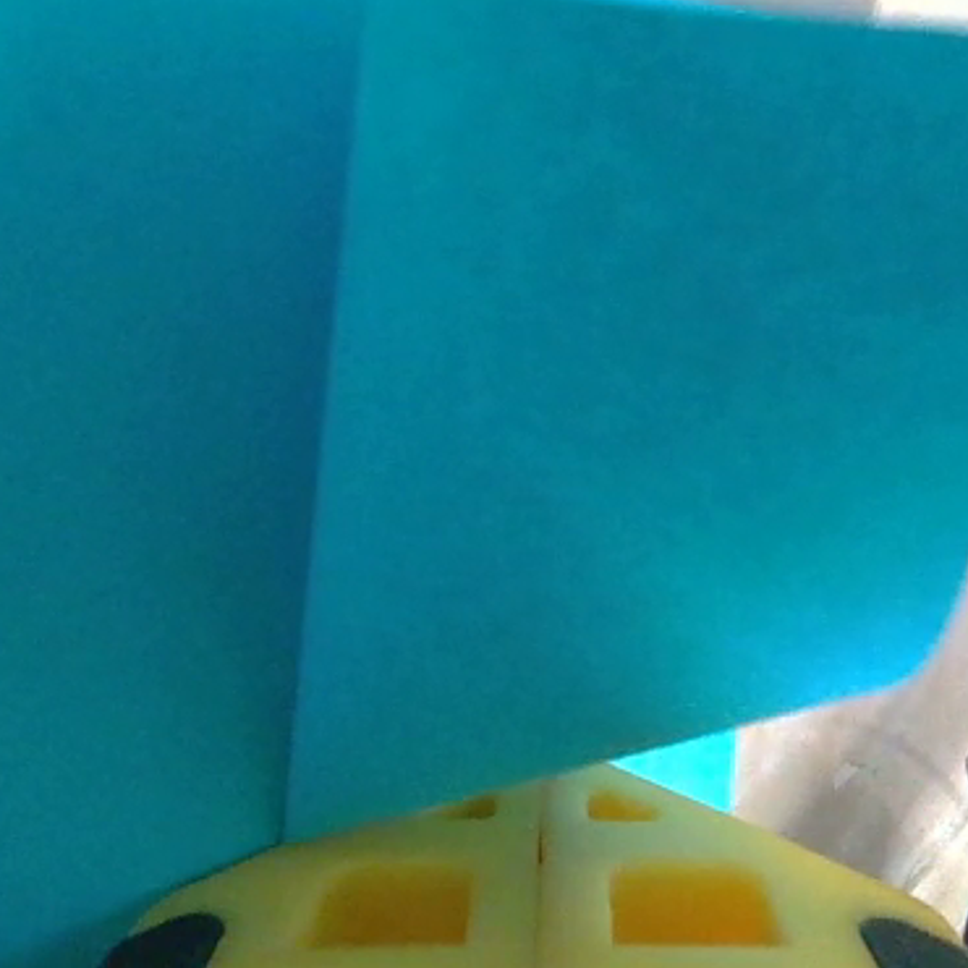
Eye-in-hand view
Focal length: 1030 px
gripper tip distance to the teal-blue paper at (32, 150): 6.9 centimetres
